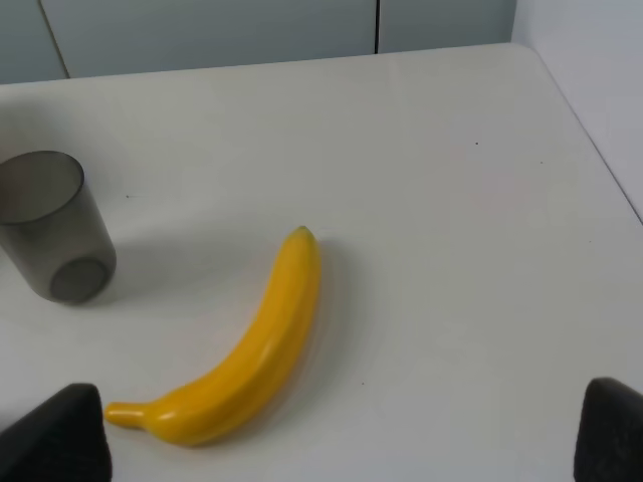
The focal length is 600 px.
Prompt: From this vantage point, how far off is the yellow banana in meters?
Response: 0.388 metres.

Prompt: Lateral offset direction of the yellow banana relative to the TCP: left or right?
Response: Left.

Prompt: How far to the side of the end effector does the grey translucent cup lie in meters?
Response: 0.176 metres to the left.

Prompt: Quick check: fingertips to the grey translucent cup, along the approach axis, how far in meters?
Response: 0.270 metres.

